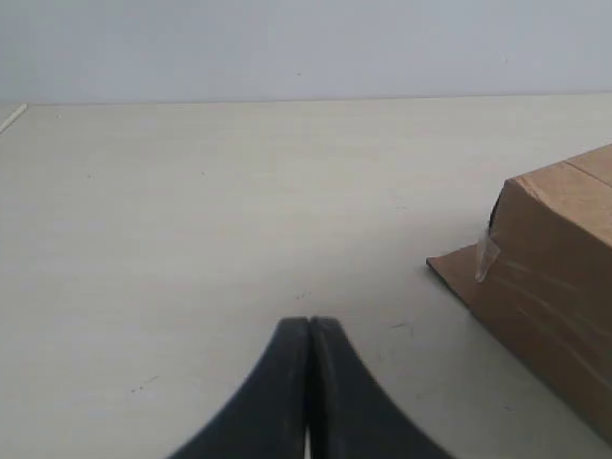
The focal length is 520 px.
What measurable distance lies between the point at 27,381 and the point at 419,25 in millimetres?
524

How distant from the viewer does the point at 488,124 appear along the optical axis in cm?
59.3

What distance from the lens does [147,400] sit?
0.313 metres

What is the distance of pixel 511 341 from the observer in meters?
0.328

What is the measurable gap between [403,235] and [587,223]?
0.580ft

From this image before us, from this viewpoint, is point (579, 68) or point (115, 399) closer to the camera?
point (115, 399)

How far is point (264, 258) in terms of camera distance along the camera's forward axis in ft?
1.352

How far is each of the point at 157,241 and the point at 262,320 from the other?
0.129 meters

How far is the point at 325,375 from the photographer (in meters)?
0.091

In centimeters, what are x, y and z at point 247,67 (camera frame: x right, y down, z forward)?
(-7.1, -19.6, 63.3)

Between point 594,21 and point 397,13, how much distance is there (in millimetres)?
230

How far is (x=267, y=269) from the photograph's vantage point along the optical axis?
0.402m

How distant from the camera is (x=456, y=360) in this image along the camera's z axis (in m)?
0.328

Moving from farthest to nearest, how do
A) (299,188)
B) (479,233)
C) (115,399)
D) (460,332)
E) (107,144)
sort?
(107,144) > (299,188) > (479,233) > (460,332) > (115,399)

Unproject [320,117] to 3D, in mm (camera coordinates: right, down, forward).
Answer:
(18, -132, 616)

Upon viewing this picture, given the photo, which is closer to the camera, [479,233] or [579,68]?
[479,233]

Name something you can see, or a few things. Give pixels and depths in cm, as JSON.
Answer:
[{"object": "box", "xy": [578, 272], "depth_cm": 26.9}]

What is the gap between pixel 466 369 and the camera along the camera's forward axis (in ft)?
1.057
